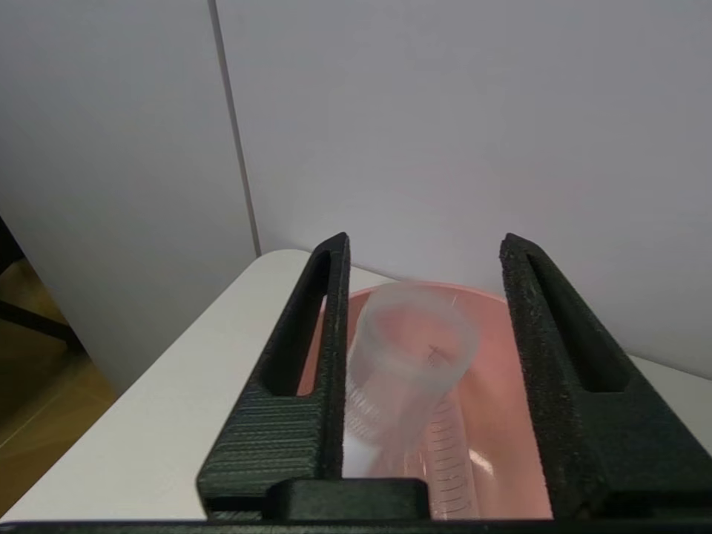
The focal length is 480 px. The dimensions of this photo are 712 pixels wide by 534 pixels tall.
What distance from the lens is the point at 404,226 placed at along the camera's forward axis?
0.310 m

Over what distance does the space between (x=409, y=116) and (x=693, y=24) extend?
0.435 ft

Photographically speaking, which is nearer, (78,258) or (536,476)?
(536,476)

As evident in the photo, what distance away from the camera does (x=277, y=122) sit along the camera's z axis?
30.0 centimetres

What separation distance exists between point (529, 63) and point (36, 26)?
323mm

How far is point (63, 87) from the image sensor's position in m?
0.359

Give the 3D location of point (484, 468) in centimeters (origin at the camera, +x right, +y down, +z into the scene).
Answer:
(6.4, 9.9, 23.2)

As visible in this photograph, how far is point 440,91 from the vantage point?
0.243 metres

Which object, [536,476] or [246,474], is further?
[536,476]

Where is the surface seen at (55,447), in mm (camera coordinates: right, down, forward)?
(-656, 396, 1090)

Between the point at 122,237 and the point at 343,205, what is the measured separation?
0.846 ft

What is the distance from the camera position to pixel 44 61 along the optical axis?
34.9 centimetres

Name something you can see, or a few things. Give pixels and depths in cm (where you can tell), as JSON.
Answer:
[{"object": "emptied clear tube", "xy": [406, 364]}, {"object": "pink bowl", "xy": [488, 415], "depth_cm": 23.9}]

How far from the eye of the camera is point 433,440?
231 mm

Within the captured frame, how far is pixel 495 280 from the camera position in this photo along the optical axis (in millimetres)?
306

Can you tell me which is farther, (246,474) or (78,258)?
(78,258)

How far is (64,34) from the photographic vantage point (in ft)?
1.066

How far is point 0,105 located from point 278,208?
25.6 cm
